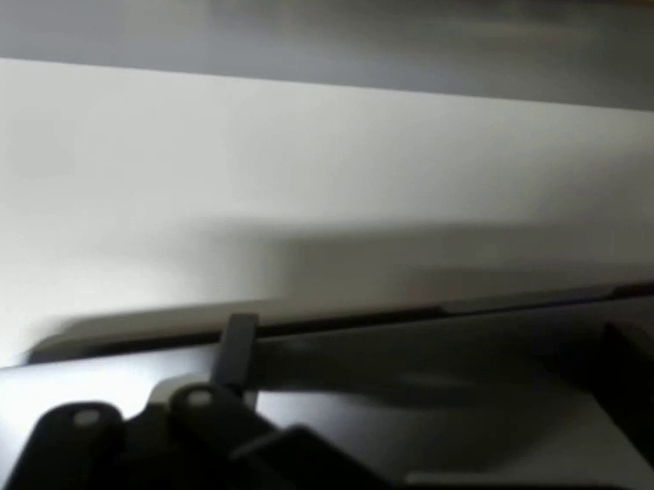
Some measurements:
What is the depth value of the spot at pixel x=485, y=404 in cm? Roughly is fine.
Approximately 18 cm.

Measure how far the spot at pixel x=206, y=246 and the spot at pixel x=92, y=164 are from each other. Answer in cm. Roughly is fine.
Approximately 4 cm.

I want to know how far the spot at pixel x=158, y=340 is from the spot at pixel x=414, y=341. Answer in cm. Roughly is fine.
Approximately 7 cm.

Estimate the distance that separates the spot at pixel x=496, y=4 and the spot at pixel x=485, y=404. Answer in cm. Roughly is fine.
Approximately 11 cm.

If I'm looking through this camera, how far away is the spot at pixel x=206, y=246 in cm? Roughly is fine.
Approximately 18 cm.

